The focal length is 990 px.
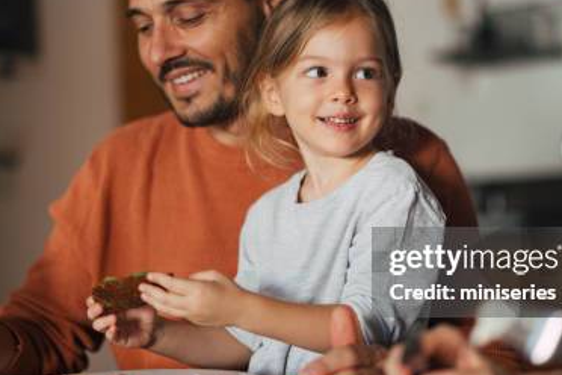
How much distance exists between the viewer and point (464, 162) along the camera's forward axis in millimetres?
5261

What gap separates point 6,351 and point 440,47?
13.3 feet

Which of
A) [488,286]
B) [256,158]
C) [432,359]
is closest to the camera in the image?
[432,359]

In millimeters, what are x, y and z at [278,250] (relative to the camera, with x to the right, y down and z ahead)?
(-3, 91, 1445)

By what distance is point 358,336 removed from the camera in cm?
118

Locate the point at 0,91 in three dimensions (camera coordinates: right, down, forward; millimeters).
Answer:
(-1019, -349, 3600)

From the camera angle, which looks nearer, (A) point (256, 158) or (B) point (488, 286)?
(B) point (488, 286)

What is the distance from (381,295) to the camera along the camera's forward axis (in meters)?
1.27

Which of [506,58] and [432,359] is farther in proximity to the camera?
[506,58]

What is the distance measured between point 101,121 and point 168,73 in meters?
2.27

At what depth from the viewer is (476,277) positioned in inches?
57.2

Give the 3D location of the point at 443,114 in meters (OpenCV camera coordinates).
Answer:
(0.87, -0.39, 5.31)

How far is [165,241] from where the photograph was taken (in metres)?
1.67

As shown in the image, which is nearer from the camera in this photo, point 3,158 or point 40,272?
point 40,272

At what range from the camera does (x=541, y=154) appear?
4.98 metres

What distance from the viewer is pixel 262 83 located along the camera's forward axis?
5.03 feet

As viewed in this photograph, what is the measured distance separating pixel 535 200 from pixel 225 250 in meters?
3.18

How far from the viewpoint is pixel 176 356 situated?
4.62 feet

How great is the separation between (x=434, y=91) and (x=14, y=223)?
2.53 metres

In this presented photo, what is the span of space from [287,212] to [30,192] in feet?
7.84

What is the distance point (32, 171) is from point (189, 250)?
217 centimetres

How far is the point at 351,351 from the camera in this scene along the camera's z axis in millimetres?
1066

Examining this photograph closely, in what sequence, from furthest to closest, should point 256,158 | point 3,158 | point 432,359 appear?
point 3,158
point 256,158
point 432,359
